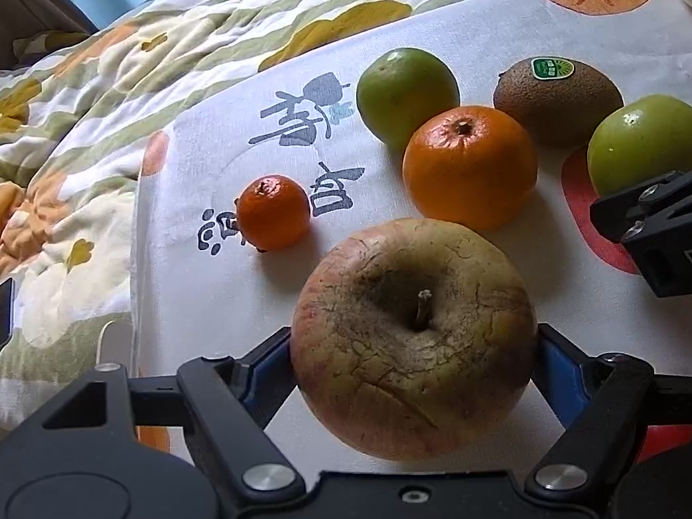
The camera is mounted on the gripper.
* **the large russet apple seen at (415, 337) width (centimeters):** 6.3
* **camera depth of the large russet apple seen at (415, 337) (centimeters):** 11.8
